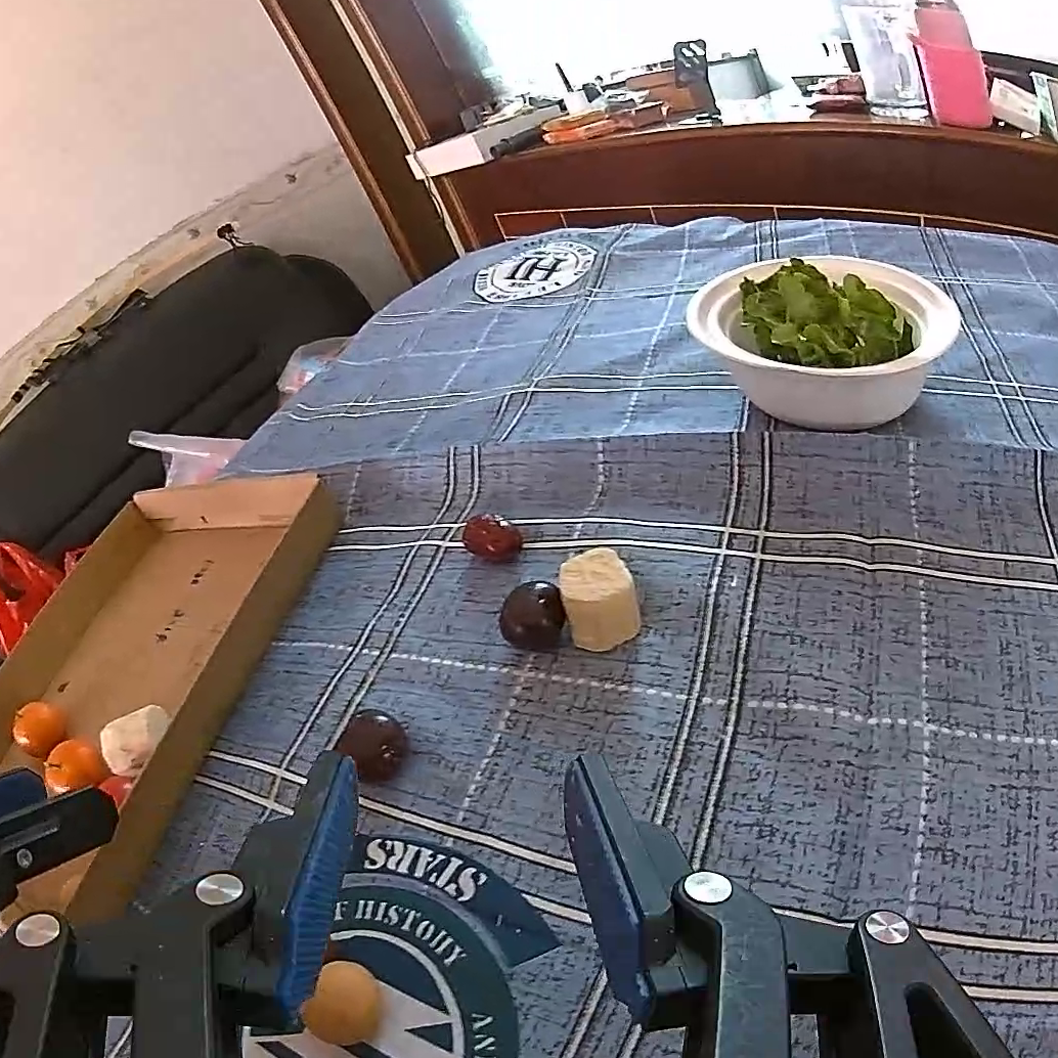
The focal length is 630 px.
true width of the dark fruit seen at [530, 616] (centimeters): 2.7
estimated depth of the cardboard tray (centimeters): 39.8
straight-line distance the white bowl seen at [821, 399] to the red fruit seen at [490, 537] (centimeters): 17.2
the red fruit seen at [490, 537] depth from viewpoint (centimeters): 29.3
